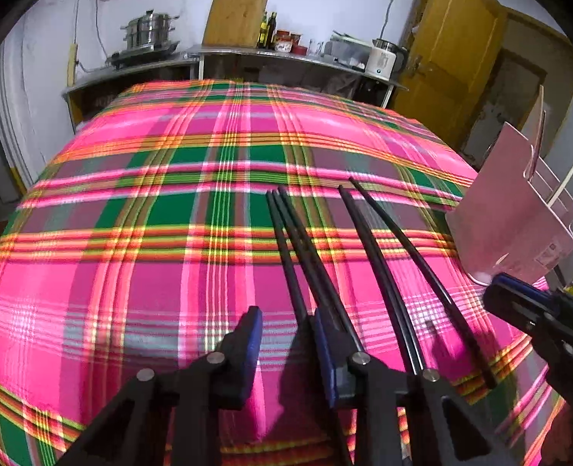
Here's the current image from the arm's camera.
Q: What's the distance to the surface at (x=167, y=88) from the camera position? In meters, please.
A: 0.375 meters
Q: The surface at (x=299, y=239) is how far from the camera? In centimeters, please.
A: 16.3 centimeters
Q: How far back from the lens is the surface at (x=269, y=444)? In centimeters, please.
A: 7.8 centimeters
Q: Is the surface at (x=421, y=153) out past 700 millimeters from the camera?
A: No
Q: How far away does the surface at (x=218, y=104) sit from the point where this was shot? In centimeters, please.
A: 31.5 centimeters
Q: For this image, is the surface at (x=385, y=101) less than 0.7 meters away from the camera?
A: No
